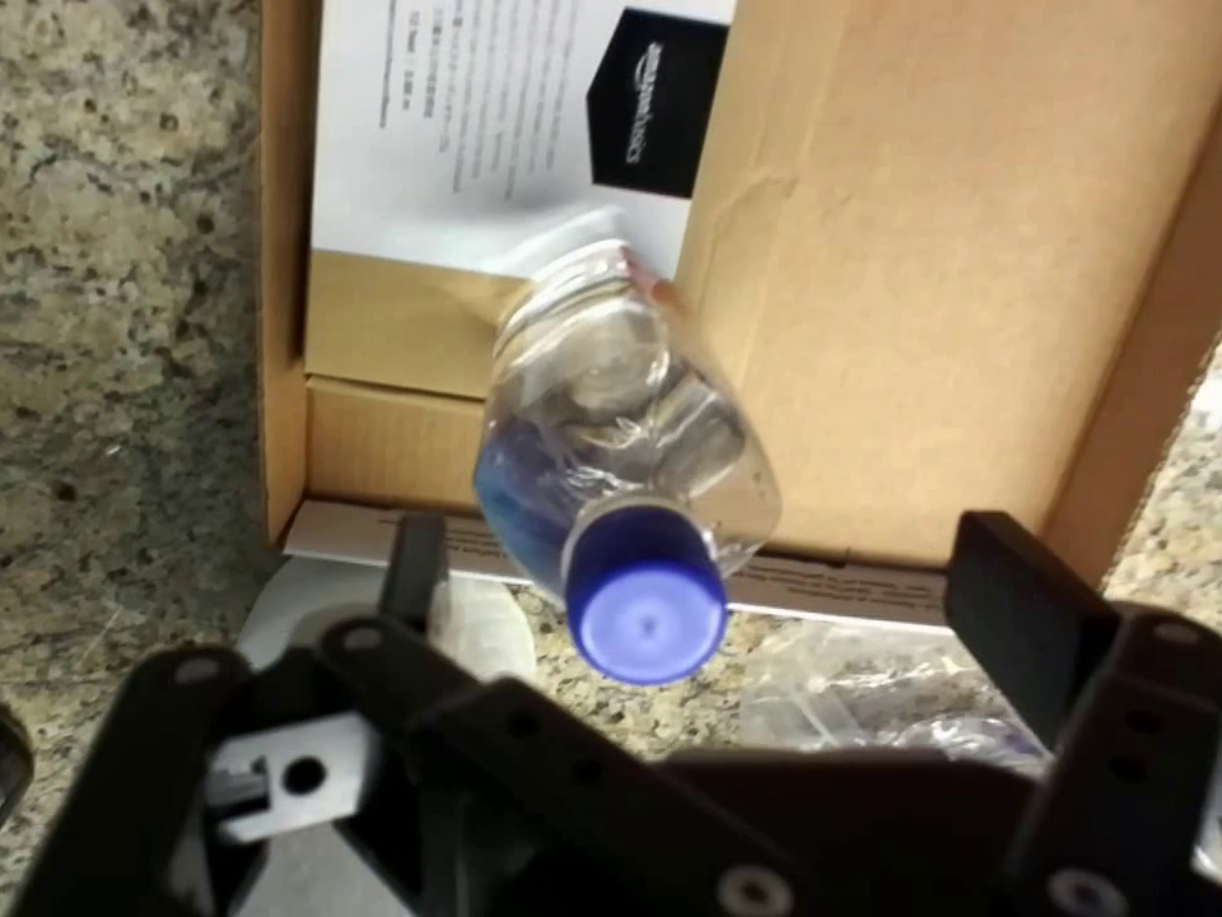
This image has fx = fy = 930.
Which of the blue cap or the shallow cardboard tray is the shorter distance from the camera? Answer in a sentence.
The nearer one is the blue cap.

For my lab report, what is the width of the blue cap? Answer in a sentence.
It measures about 29 mm.

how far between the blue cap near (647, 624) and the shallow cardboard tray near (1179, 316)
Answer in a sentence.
I get 279 mm.

